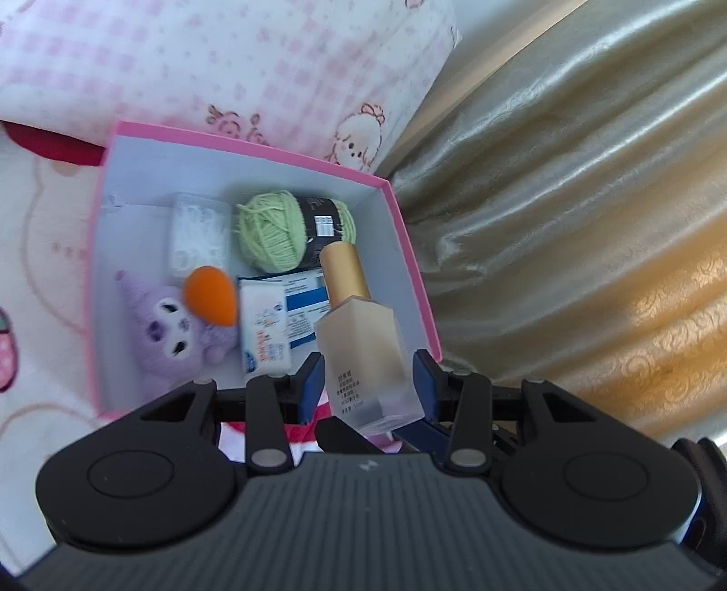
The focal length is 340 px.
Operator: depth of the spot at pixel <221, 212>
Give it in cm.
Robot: It's 30.3 cm away.
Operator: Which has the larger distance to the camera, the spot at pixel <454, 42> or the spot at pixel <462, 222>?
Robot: the spot at pixel <462, 222>
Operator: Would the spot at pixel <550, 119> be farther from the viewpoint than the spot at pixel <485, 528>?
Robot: Yes
